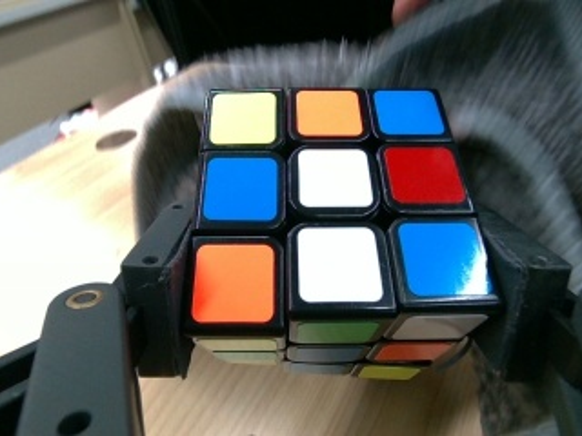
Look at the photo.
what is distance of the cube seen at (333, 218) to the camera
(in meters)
I'd say 0.084 meters.
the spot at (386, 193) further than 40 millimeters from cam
yes
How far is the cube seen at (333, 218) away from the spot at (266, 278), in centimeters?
Somewhere around 1.9 centimeters.
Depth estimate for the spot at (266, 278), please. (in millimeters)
Maybe 78 millimeters.
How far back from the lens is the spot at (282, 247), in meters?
Roughly 0.082 meters.
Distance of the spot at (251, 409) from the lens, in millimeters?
The depth is 183 millimeters.
